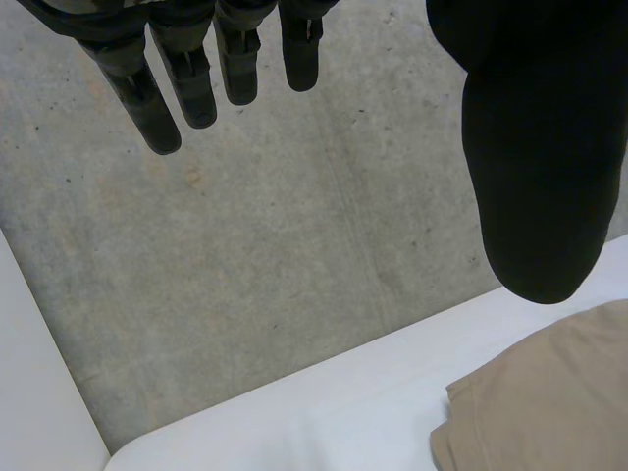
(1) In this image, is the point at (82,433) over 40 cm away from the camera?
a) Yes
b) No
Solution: a
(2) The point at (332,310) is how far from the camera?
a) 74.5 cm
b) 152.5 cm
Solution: a
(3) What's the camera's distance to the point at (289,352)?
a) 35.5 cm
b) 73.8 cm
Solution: b
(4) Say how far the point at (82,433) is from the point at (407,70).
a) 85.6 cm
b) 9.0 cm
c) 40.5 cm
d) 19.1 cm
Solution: a
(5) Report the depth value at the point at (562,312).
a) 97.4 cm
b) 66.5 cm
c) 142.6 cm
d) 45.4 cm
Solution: b
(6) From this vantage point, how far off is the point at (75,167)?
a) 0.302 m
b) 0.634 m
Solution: b
